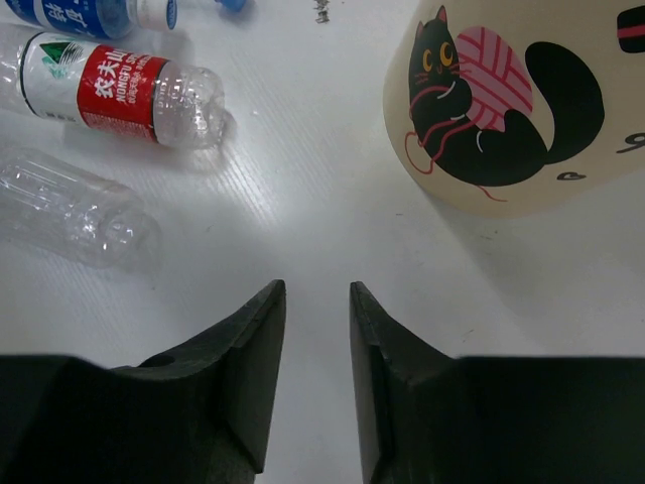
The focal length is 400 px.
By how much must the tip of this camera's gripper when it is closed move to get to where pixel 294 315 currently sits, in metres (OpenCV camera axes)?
(-0.024, 0.042, 0.170)

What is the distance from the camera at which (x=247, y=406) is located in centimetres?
8.2

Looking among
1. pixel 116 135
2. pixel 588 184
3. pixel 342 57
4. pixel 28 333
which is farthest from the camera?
pixel 342 57

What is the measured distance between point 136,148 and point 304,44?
175mm

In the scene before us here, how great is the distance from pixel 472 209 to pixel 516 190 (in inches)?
2.27

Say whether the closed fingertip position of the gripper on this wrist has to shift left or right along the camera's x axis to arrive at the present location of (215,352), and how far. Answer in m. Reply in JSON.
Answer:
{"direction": "left", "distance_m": 0.018}

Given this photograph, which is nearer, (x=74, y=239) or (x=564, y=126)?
(x=564, y=126)

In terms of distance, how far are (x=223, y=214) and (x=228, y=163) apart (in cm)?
4.4

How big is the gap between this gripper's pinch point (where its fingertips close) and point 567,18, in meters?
0.154

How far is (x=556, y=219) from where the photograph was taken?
1.184 ft

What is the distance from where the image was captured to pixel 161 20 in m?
0.309

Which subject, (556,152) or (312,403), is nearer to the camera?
(556,152)

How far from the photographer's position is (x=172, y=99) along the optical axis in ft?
0.912

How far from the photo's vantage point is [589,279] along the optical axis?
35.5 centimetres

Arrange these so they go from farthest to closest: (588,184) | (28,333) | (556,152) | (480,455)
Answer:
(28,333) > (588,184) > (556,152) > (480,455)

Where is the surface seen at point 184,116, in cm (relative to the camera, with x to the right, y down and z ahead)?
(-10.7, -8.9, 28.6)

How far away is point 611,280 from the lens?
35.7 cm

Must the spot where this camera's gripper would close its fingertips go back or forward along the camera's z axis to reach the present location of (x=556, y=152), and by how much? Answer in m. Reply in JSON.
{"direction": "forward", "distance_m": 0.074}

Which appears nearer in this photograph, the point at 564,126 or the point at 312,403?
the point at 564,126

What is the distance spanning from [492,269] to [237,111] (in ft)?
0.858

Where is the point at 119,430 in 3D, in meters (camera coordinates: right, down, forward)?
(-0.022, 0.019, 0.040)

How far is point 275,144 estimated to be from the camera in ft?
1.118

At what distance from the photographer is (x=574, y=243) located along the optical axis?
35.9 centimetres

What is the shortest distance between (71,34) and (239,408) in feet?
1.190

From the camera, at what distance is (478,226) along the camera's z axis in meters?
0.350

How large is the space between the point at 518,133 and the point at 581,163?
0.128 ft

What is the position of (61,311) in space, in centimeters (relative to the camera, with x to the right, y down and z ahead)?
(-20.6, 5.5, 29.8)
